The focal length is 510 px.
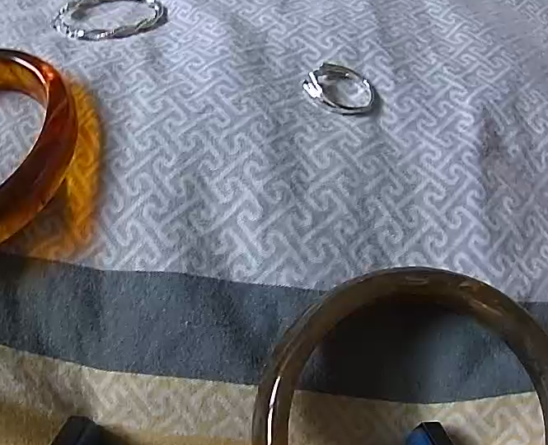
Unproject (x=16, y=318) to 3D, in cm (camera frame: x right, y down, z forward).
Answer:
(-5.5, 1.9, 9.8)

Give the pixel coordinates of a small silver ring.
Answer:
[339, 94]

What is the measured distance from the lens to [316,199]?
0.12 metres

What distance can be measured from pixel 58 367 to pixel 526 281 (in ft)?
0.35

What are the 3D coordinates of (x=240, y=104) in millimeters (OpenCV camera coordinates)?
(-9, -33, 140)

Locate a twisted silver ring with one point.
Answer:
(111,16)

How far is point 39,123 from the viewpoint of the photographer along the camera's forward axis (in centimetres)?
13.3

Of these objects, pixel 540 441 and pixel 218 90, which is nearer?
pixel 540 441

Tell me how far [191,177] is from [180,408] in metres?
0.06

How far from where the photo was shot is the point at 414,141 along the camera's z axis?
5.39 inches

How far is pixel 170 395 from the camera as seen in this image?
9.2cm

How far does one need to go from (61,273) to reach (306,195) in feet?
0.20

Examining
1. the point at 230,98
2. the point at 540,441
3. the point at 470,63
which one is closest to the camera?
the point at 540,441

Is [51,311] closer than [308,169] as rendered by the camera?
Yes

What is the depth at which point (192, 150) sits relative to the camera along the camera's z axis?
5.07 inches

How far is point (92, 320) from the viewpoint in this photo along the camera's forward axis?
100 mm

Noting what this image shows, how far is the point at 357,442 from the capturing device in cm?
9.1

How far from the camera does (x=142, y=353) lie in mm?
97
